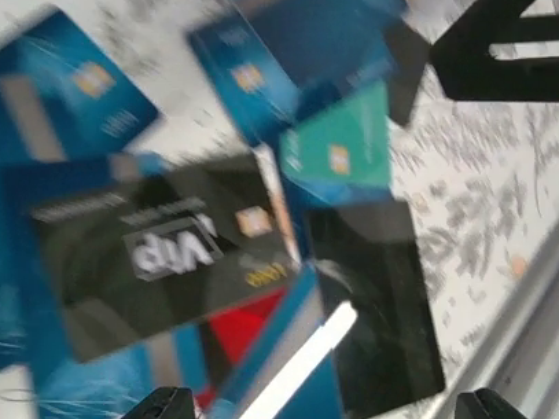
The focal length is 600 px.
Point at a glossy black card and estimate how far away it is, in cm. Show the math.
Pixel: (364, 252)
Endpoints: (355, 205), (397, 407)
Apparent size = sqrt((397 - 355)**2 + (407 - 205)**2) = 206 px
Physical size ~ 8.5 cm
Depth = focal length * physical size / apparent size = 600 * 8.5 / 206 = 24.8 cm
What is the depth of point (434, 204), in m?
0.278
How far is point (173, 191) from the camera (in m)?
0.214
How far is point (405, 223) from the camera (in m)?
0.266
